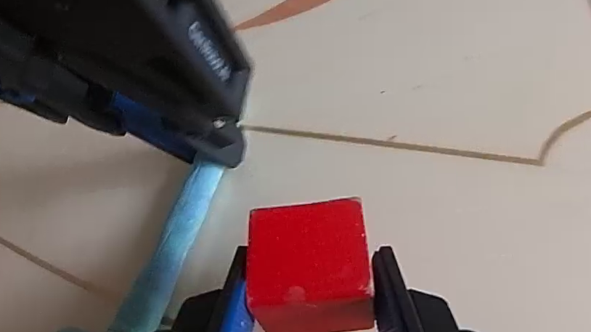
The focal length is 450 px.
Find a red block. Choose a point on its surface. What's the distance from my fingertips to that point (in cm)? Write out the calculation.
Where the fingertips would meet: pixel (321, 275), depth ≈ 12.9 cm
Red block: pixel (310, 276), depth ≈ 10.3 cm
Forward = object depth - fingertip depth = 10.3 - 12.9 = -2.6 cm
Right of the fingertips ≈ -0.3 cm
Down from the fingertips ≈ -0.7 cm
Total distance = sqrt(forward^2 + right^2 + down^2) = sqrt((-2.6)^2 + (-0.3)^2 + (-0.7)^2) = 2.7 cm
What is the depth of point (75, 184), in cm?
21.7
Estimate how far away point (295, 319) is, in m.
0.107
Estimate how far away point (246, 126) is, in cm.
21.9
